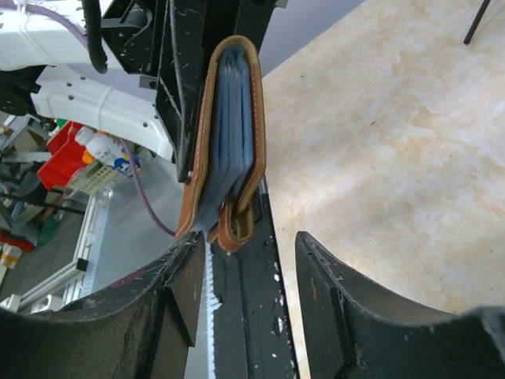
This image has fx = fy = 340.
[request] How far must I push the gripper forward so the fingertips line up with the leather cover seen at (230,154)? Measure in millimeters. Reply in plain English.
[reply] 26 mm more.
[request] Need the left-right offset of the leather cover seen at (230,154) wrt the fingertips. Measure in millimeters. Reply in plain English.
[reply] About 7 mm to the left, I think.
